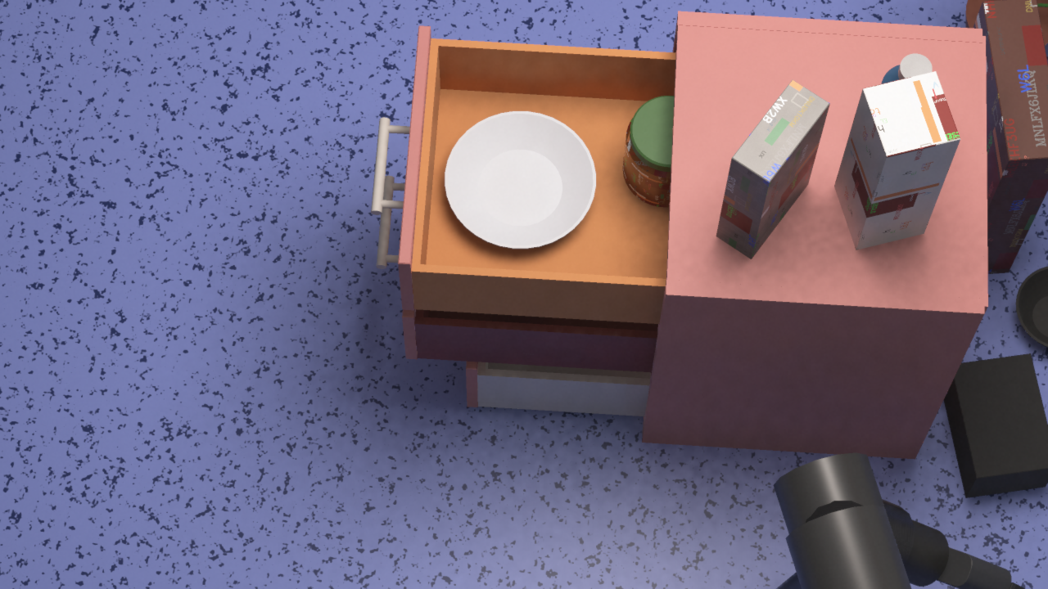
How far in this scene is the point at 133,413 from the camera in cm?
282.8

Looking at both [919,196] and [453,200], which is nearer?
[919,196]

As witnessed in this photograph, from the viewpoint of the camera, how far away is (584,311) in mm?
2539

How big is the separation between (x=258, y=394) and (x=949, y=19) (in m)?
0.933

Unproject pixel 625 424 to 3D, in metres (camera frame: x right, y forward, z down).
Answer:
(0.112, 2.829, 0.145)

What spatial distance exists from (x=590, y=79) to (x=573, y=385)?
1.126ft

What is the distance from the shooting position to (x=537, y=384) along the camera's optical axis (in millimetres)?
2743

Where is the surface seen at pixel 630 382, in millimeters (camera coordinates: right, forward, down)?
(114, 2726, 94)

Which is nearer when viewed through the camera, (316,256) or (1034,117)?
(1034,117)

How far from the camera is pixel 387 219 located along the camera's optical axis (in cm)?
267.8

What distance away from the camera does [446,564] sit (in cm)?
276.6

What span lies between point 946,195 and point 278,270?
2.675ft

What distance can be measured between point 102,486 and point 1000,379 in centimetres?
98.9

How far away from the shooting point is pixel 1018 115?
8.637 feet

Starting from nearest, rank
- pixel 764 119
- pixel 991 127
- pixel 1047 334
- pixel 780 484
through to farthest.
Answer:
pixel 764 119 → pixel 780 484 → pixel 991 127 → pixel 1047 334

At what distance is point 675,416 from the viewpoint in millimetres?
2736

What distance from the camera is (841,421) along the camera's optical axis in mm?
2718
